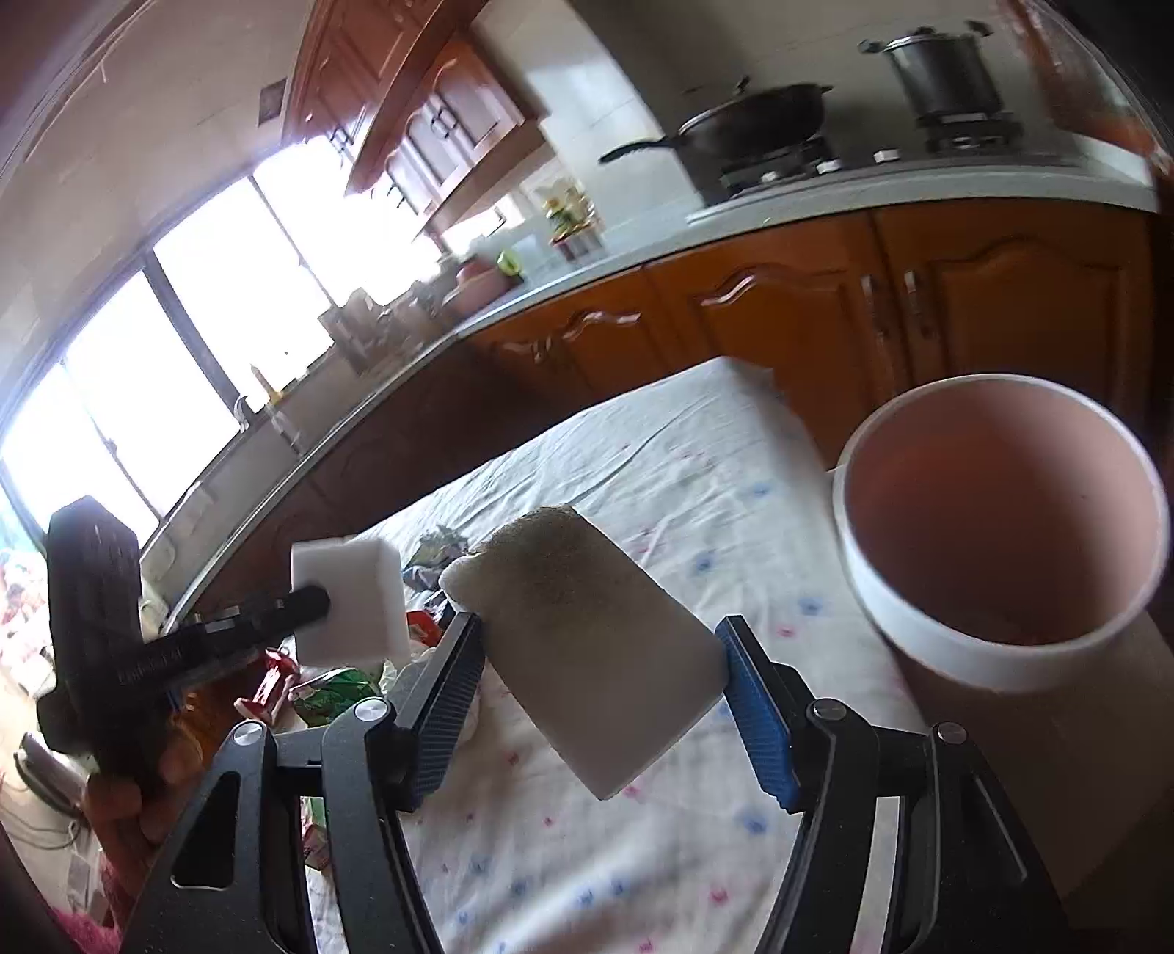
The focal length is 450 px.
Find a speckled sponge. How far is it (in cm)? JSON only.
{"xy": [613, 671], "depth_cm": 10.6}
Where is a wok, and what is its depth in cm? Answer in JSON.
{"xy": [715, 130], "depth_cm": 61.6}
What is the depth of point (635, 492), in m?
0.350
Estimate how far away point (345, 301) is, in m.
1.509
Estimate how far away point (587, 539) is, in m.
0.131
